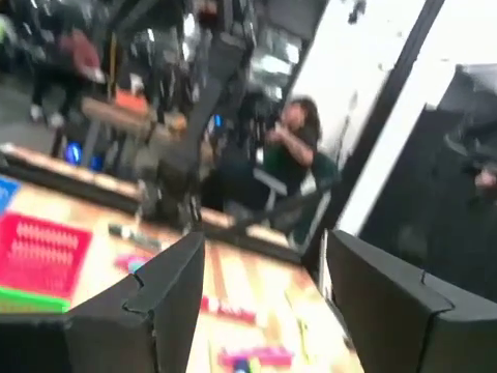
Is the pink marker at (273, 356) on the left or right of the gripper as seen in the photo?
Right.
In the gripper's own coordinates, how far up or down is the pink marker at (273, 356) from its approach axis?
Down by 31.3 cm.
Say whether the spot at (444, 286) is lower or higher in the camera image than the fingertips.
Lower.
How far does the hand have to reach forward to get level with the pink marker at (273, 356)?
~25.3 cm.
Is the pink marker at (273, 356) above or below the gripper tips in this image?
Below.
